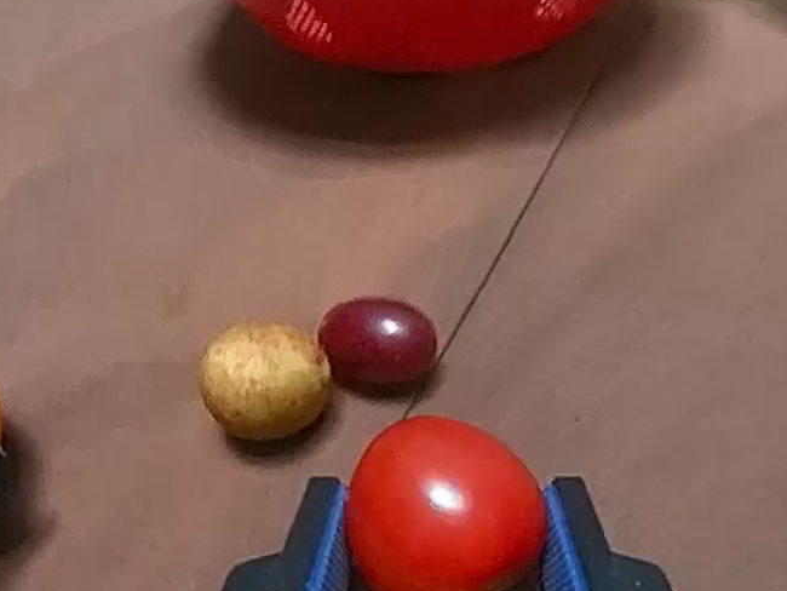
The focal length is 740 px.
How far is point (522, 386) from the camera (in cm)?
16.1
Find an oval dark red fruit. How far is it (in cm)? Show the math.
Position in the image: (375, 342)
Edge pixels: (319, 342), (437, 342)
Size in the image = 437 - 319 = 118 px
Physical size ~ 2.6 cm
Depth = focal length * physical size / size in the image = 740 * 2.6 / 118 = 16.3 cm
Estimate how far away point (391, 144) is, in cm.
21.9
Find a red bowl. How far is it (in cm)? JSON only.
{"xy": [389, 15], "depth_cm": 20.0}
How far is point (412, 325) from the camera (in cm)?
15.5
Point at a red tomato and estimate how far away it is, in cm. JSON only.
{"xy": [442, 506], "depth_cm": 10.3}
